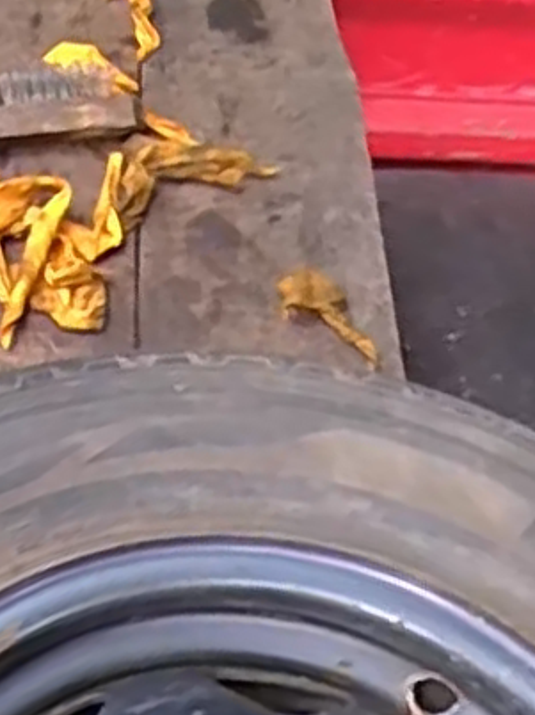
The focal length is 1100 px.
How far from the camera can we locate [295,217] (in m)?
0.787

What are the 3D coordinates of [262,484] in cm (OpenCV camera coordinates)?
(-0.3, 5.4, 47.4)

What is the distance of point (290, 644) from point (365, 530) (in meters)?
0.057

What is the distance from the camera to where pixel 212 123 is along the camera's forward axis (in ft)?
2.717

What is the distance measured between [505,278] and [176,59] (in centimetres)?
50.8

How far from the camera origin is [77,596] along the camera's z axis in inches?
17.43

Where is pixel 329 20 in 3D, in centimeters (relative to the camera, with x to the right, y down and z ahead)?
(5.0, -28.2, 92.9)

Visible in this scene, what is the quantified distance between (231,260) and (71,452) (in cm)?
31.5

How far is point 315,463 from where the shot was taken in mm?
481

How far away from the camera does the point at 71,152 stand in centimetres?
77.8

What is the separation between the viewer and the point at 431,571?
0.472 metres

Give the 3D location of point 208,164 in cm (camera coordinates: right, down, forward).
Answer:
(-4.2, -13.7, 77.9)

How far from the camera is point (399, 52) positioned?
1244 mm

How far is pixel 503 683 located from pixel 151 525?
0.499ft

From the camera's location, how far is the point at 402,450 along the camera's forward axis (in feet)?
1.610

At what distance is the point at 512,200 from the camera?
4.295ft

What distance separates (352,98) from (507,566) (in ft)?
1.633
